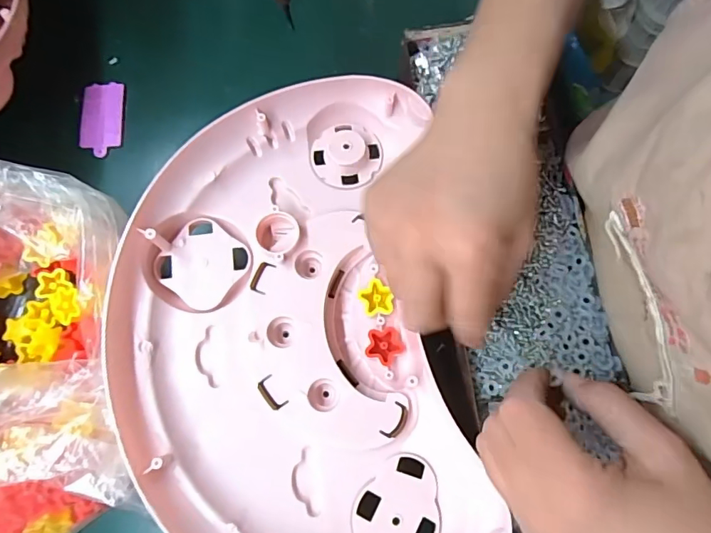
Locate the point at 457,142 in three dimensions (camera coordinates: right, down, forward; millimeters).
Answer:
(52, -63, 246)

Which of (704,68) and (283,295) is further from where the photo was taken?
(283,295)

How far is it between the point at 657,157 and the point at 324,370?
0.732 feet

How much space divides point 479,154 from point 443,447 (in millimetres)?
185

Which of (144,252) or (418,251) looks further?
(144,252)

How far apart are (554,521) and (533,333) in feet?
0.466

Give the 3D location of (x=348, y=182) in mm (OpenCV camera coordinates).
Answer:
(-6, -63, 359)

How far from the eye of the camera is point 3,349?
1.187ft

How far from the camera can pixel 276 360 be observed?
32.3cm

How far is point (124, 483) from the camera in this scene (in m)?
0.285

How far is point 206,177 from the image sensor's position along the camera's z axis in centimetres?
34.4

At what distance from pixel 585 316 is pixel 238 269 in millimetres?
241

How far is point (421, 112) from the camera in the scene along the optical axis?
342mm

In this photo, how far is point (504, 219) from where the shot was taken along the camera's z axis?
228 millimetres

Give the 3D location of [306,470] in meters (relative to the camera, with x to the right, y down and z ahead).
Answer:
(-0.032, 0.132, 0.312)

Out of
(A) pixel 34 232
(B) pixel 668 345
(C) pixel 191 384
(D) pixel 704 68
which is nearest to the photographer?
(D) pixel 704 68

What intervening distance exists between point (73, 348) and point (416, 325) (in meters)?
0.250

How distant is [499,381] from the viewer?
12.58 inches

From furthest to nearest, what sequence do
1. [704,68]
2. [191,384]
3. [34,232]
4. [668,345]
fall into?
[34,232], [191,384], [668,345], [704,68]

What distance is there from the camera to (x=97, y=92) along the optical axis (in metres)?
0.417

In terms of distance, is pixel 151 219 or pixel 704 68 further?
pixel 151 219

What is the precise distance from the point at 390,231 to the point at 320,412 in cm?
14.0

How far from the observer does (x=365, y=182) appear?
1.174 ft
